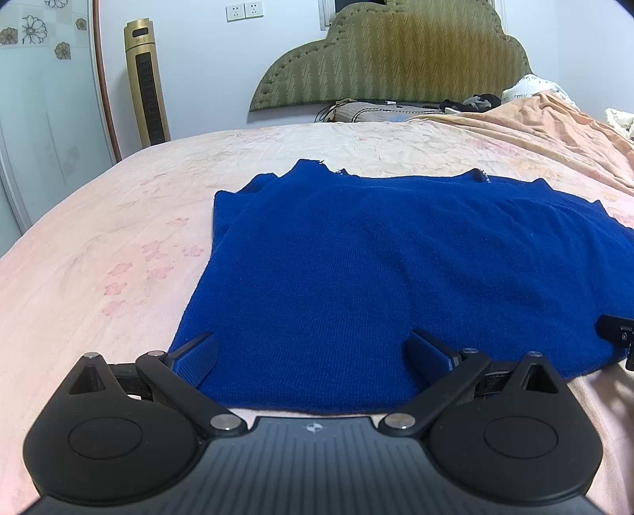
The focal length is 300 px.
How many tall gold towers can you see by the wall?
One.
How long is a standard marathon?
About 42.2 kilometres.
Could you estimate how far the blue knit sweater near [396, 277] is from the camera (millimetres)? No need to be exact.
170 mm
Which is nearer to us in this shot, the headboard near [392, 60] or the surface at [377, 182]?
the surface at [377, 182]
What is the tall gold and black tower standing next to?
The bed.
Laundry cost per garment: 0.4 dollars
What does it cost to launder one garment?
Laundering one garment costs 0.4 dollars.
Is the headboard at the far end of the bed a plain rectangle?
No, its top is curved.
